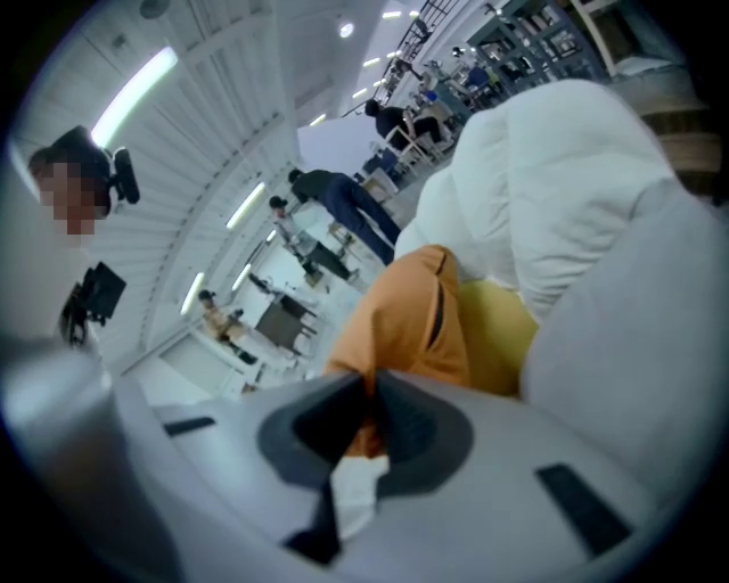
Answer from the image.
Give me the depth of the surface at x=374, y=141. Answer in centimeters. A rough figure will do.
451 centimeters.
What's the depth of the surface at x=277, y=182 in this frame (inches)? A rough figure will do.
It's 145 inches away.
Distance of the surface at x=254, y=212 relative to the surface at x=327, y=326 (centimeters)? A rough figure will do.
About 370 centimeters.
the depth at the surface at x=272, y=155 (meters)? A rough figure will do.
2.87 meters or so.
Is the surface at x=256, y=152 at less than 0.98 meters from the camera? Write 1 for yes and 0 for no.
0
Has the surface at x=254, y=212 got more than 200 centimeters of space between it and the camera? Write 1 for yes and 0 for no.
1
